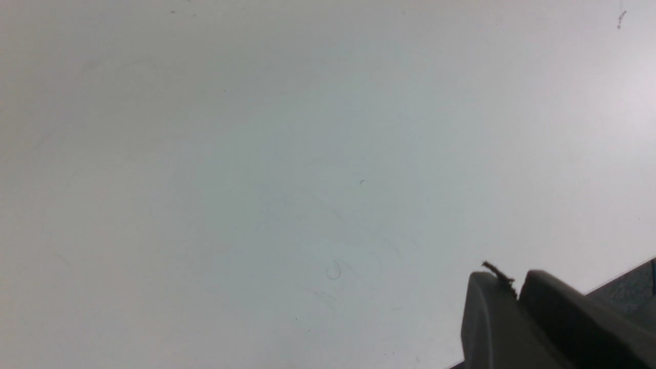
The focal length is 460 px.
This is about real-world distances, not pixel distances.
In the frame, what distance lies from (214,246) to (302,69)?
0.137 meters

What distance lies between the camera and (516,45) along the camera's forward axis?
0.354 metres

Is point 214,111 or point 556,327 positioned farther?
point 214,111

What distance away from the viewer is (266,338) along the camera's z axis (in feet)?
1.015

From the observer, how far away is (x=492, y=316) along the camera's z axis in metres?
0.095

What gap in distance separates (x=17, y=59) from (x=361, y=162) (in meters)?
0.235

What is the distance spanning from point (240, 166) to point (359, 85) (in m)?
0.103

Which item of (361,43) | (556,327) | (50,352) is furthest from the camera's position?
(361,43)

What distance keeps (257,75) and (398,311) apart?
192 mm

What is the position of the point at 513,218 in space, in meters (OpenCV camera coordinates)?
(0.135, 0.021, 0.343)

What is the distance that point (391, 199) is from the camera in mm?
330

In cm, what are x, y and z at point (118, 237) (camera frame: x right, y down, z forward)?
(-13.7, 3.0, 30.0)

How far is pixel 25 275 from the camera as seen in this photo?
0.290m

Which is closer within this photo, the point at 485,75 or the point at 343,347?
the point at 343,347

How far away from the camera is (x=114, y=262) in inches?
11.76

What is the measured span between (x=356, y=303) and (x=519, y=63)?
21.8 centimetres

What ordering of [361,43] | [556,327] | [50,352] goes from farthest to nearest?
[361,43], [50,352], [556,327]

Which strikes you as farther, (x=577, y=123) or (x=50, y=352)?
(x=577, y=123)

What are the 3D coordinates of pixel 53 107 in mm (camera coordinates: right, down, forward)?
(-179, -54, 301)

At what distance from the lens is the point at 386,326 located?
322mm

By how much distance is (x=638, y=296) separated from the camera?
34.8 centimetres

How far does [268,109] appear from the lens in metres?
0.322

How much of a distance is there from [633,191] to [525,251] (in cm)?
10.3
